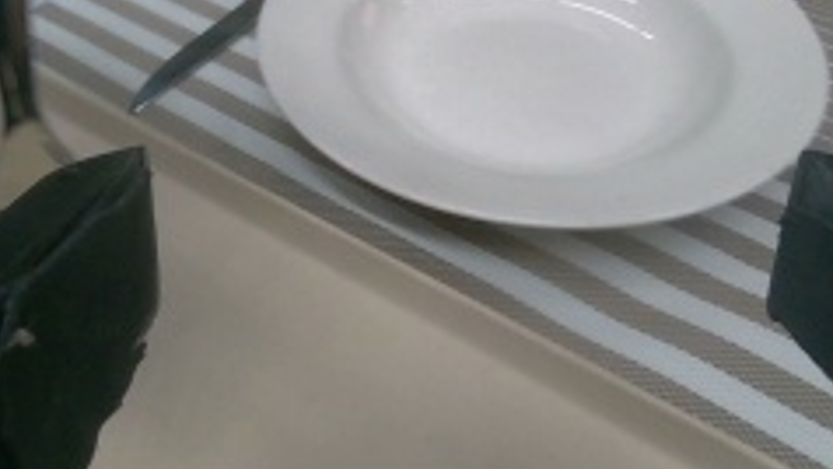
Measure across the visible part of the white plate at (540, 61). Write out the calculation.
True size ~ 20.4 cm
Edges: (264, 61), (824, 61)
Apparent size = 824 - 264 = 560 px
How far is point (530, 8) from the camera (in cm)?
34.7
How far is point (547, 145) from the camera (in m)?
0.284
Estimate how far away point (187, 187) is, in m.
0.276
